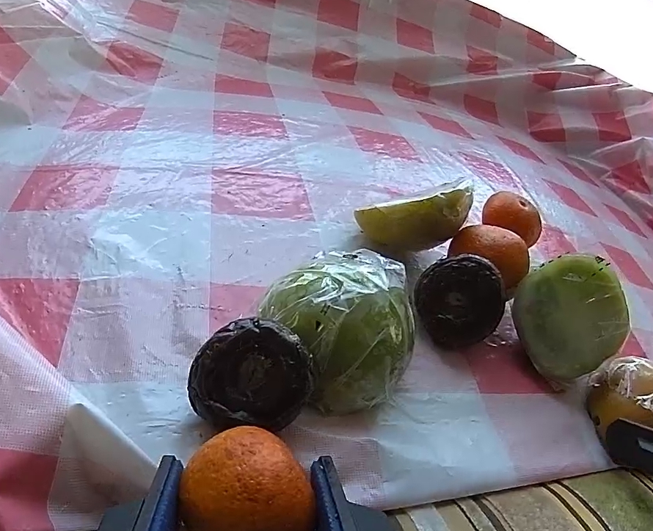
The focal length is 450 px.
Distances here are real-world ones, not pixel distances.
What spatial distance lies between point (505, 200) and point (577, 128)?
458mm

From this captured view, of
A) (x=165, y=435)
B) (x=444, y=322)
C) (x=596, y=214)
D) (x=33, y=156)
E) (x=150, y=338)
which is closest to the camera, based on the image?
(x=165, y=435)

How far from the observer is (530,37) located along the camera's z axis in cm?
63.9

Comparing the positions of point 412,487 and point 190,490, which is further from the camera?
point 412,487

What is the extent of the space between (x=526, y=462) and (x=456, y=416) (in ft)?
0.118

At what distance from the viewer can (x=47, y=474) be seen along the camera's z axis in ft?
0.309

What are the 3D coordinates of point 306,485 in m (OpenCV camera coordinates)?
(-0.004, 0.053, 0.100)

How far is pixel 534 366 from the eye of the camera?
201mm

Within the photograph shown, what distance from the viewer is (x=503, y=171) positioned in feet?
1.390

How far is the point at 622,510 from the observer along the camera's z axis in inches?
5.49

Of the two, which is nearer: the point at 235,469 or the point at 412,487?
the point at 235,469

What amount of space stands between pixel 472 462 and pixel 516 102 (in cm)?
62.4

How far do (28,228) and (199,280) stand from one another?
9.8cm

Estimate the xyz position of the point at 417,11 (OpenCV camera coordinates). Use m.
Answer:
(0.149, -0.385, 0.595)

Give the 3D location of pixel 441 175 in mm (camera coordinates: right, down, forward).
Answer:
(94, -75, 357)

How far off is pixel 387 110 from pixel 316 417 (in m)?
0.399

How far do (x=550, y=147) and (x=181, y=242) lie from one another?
23.93 inches

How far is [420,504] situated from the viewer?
13.4 centimetres

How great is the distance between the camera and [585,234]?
0.373 metres

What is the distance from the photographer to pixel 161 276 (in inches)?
7.39

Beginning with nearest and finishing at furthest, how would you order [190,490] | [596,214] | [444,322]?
1. [190,490]
2. [444,322]
3. [596,214]

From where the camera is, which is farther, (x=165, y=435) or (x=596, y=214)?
(x=596, y=214)

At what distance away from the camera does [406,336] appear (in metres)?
0.161
